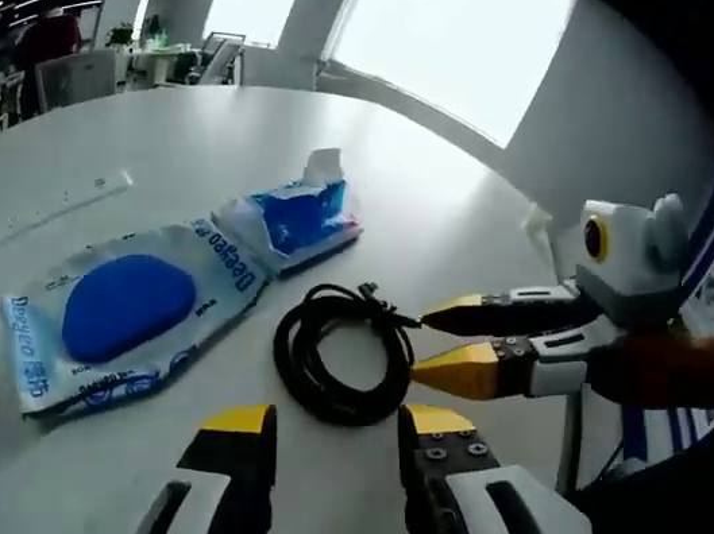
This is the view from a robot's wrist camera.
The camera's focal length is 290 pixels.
<question>Give the depth of the spot at pixel (227, 180) relative to the camera.
A: 7.6 inches
B: 12.7 inches
C: 2.7 inches
D: 4.5 inches</question>
<answer>B</answer>
<question>What distance is the spot at pixel (539, 173) from the camera at?
A: 60.4 inches
B: 38.1 inches</question>
<answer>A</answer>
<question>Which is farther away in this picture, the spot at pixel (231, 434) or the spot at pixel (504, 347)?
A: the spot at pixel (504, 347)
B: the spot at pixel (231, 434)</question>
<answer>A</answer>
<question>How far does the spot at pixel (456, 371) lie from the point of view of this shot?
A: 2.6 inches
B: 3.7 inches
C: 7.4 inches
D: 5.2 inches</question>
<answer>D</answer>
<question>Which is at less depth: the spot at pixel (462, 382) or the spot at pixel (222, 236)?
A: the spot at pixel (462, 382)
B: the spot at pixel (222, 236)</question>
<answer>A</answer>
<question>how far the spot at pixel (222, 236) from the spot at pixel (462, 382)
A: 2.6 inches
B: 4.9 inches
C: 9.0 inches</question>
<answer>C</answer>
